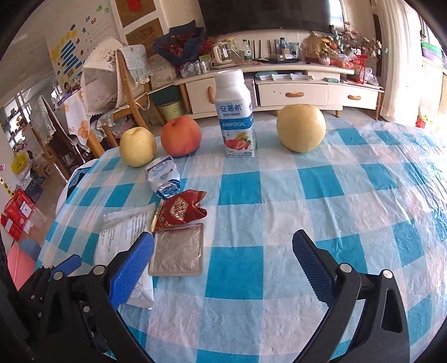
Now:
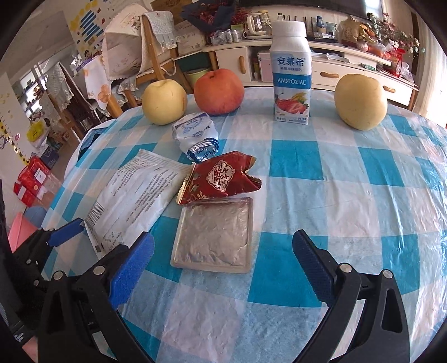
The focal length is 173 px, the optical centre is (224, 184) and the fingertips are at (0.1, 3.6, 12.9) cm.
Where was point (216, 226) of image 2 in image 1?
[179, 244]
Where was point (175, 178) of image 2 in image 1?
[149, 213]
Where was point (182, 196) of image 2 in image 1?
[154, 225]
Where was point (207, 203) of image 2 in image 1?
[172, 229]
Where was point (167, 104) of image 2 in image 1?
[140, 150]
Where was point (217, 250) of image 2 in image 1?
[179, 261]
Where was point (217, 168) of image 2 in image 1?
[176, 203]
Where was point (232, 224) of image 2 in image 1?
[189, 243]
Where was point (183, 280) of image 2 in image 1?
[159, 286]
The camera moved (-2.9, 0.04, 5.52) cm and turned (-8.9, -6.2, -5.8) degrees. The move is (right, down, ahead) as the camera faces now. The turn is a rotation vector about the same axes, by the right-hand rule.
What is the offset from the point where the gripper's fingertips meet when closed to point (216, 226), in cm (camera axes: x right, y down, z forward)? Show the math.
Match in image 1: (179, 244)
Lens distortion: too large to triangulate
Estimated depth ≈ 13.3 cm
Right of the camera = (x − centre x) × depth ÷ focal length = (216 − 224) × 13.3 ÷ 173 = -0.6 cm
Down from the camera = (y − centre y) × depth ÷ focal length = (226 − 184) × 13.3 ÷ 173 = 3.2 cm
Offset = (right, down, depth) − fingertips = (-0.6, 3.2, 13.3) − (0.1, 3.6, 12.9) = (-0.7, -0.4, 0.4) cm
Would the fingertips close on that exact spot? yes
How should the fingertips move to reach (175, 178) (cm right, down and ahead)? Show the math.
Match in image 1: (149, 213)
Lens distortion: small
With the camera's turn undone = (149, 213) rotated by (8.9, 6.2, 5.8) degrees = (170, 179)
Disparity in x = 170 − 175 = -5 px, too small to triangulate
Estimated depth ≈ 17.5 cm
Right of the camera ≈ -5.1 cm
Down from the camera ≈ -0.7 cm
Offset = (right, down, depth) − fingertips = (-5.1, -0.7, 17.5) − (0.1, 3.6, 12.9) = (-5.2, -4.3, 4.6) cm
Would the fingertips close on that exact spot? no
